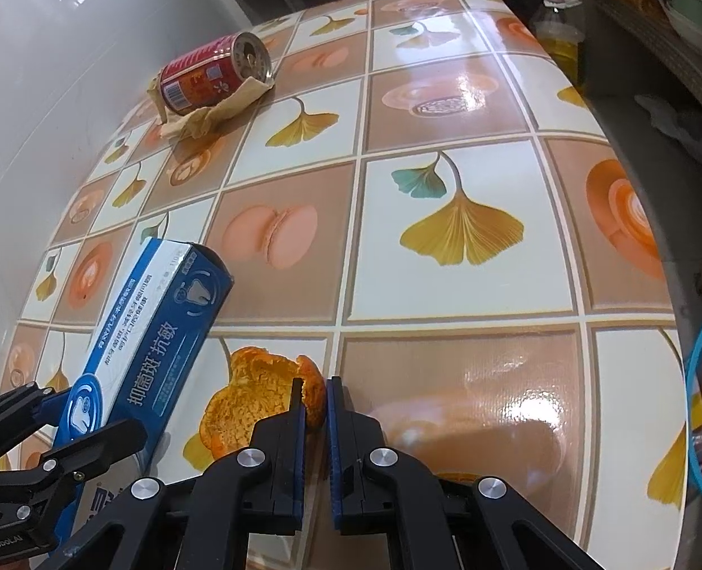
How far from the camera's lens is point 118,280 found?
8.67 inches

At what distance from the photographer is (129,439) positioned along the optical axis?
0.389 feet

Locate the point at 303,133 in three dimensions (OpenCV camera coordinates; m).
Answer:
(-0.030, -0.102, 0.215)

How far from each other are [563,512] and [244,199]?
0.223 m

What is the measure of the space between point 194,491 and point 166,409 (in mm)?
103

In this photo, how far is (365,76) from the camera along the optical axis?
227 mm

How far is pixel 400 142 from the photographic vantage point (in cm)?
17.9

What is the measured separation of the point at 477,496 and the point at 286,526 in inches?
1.67

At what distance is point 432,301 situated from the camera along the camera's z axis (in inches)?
5.13

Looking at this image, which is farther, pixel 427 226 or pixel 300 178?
pixel 300 178

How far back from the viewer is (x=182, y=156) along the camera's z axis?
0.888ft

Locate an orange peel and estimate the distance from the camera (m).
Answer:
(249,398), 0.113 m

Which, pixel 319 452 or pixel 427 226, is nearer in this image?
pixel 319 452

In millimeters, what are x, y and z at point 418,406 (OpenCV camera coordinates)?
(24, 42, 113)

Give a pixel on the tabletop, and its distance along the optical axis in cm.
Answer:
[452, 105], 18.0 cm

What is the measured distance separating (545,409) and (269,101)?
287 millimetres

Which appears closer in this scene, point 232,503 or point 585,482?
point 232,503

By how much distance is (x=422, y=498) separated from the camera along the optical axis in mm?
63

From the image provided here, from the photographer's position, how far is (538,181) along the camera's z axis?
0.138 meters
